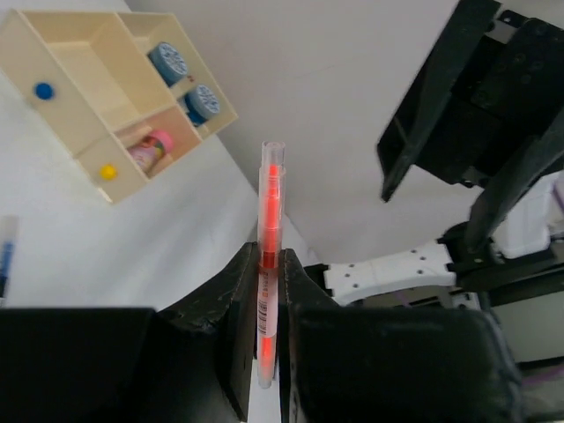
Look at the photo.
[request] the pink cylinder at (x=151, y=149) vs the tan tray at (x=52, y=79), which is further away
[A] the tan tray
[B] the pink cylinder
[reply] B
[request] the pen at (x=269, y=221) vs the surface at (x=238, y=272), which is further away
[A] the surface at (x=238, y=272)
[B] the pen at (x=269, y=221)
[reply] B
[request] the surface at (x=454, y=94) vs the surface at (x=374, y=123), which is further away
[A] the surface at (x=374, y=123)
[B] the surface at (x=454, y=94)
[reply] A
